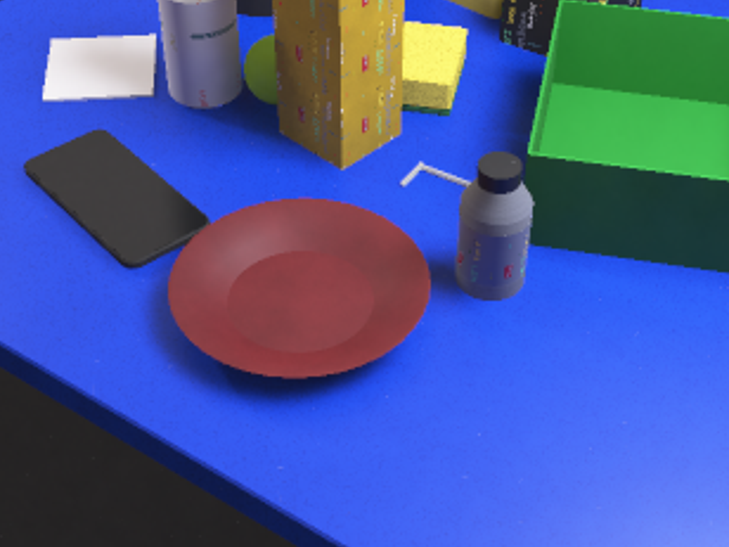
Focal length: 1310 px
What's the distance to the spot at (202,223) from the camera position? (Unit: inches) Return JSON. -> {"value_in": 38.7}
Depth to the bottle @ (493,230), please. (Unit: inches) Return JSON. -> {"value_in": 35.0}
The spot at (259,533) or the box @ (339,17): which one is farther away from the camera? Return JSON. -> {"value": "spot at (259,533)"}
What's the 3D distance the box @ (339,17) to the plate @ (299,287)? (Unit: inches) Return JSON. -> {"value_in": 7.7}
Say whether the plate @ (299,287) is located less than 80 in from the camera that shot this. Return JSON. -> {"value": true}
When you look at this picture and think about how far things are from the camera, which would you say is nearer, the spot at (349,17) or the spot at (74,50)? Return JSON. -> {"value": "spot at (349,17)"}
